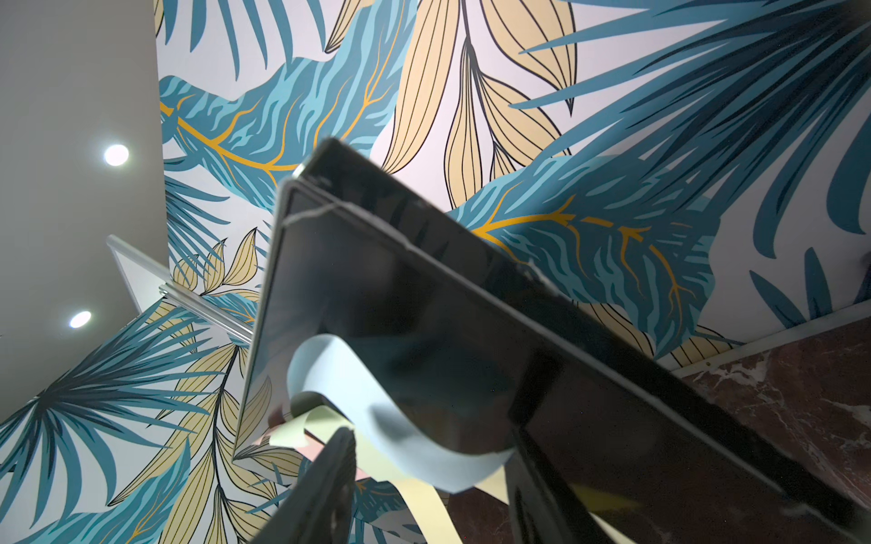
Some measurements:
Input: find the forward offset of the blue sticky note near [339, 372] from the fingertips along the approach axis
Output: 1.2 cm
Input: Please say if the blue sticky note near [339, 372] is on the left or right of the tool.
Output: Left
